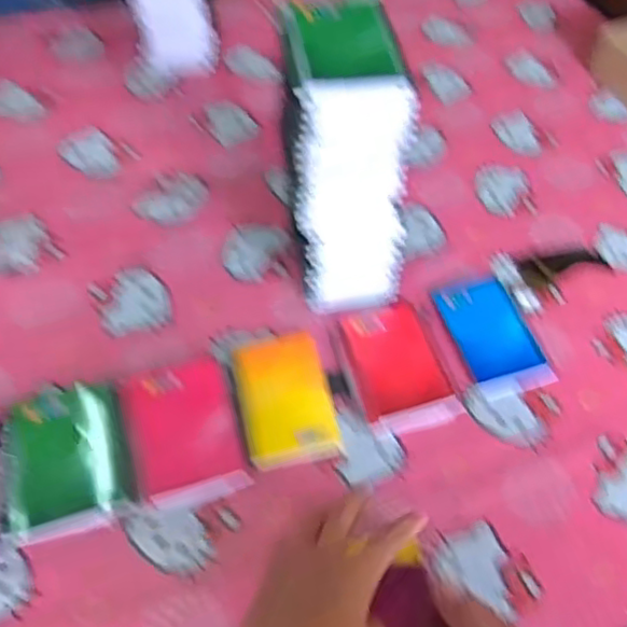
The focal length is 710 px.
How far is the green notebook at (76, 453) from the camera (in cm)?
62.2
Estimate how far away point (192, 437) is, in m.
0.637
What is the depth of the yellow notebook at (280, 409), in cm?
67.6
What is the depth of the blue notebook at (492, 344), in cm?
74.7
